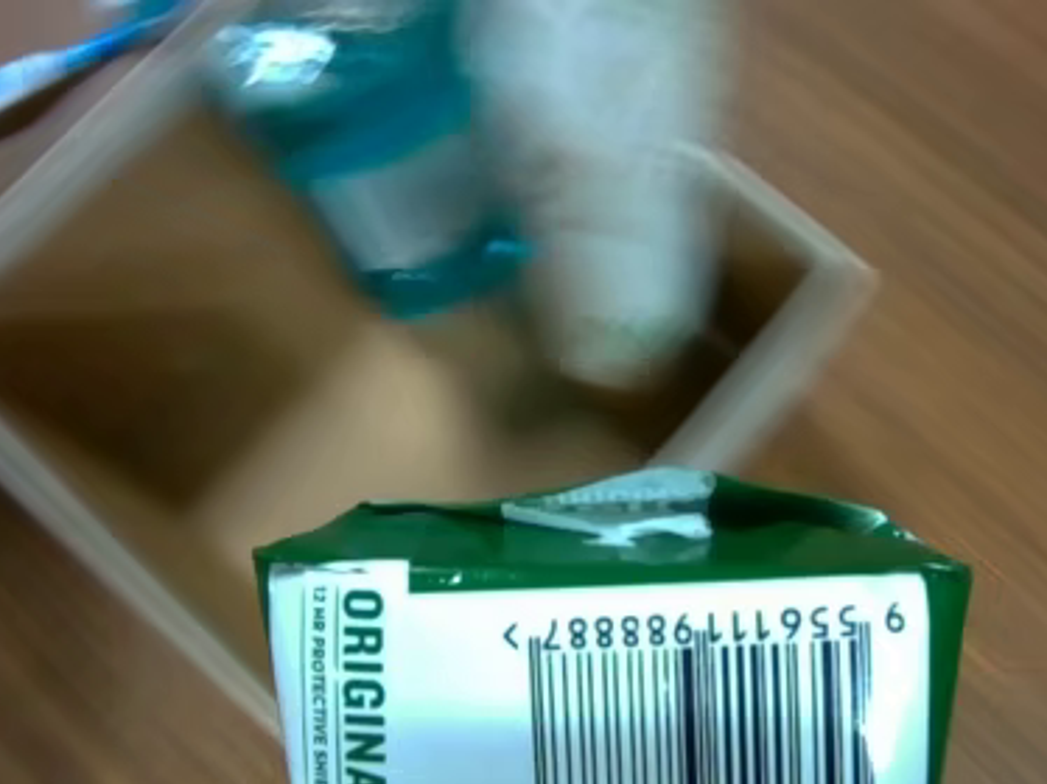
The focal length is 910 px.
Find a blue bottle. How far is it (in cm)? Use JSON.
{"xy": [342, 82], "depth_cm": 21.7}
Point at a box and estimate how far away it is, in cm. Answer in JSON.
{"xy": [135, 340], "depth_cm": 31.1}
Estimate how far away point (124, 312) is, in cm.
29.6
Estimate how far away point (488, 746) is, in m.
0.065
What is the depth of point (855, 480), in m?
0.335
